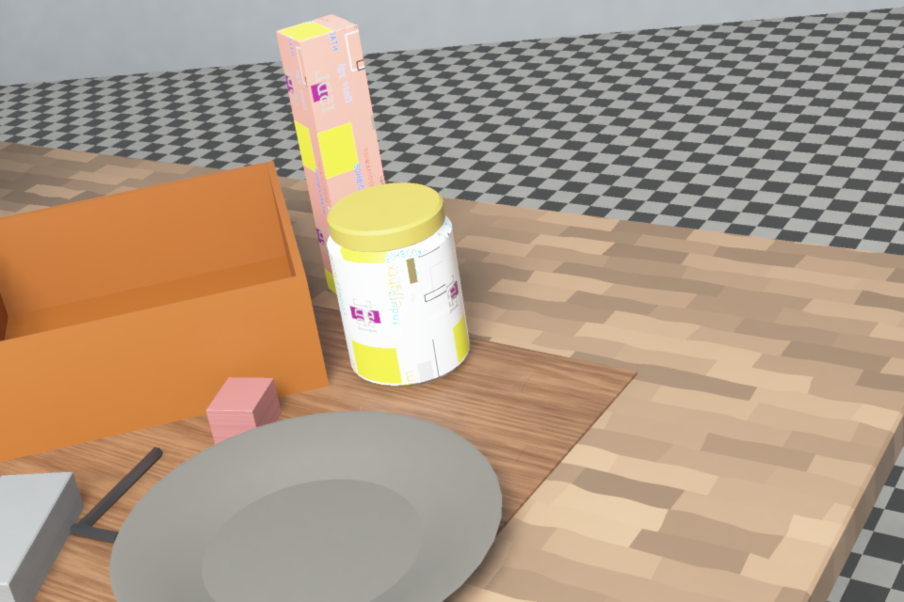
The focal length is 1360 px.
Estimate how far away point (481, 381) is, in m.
0.886
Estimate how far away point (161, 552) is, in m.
0.753
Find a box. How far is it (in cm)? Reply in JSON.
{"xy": [330, 116], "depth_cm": 94.1}
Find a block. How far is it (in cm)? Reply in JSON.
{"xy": [243, 406], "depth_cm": 84.6}
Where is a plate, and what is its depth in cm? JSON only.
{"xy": [314, 515], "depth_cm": 77.7}
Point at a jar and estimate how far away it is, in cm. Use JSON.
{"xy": [397, 284], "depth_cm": 84.9}
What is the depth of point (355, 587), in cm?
71.8
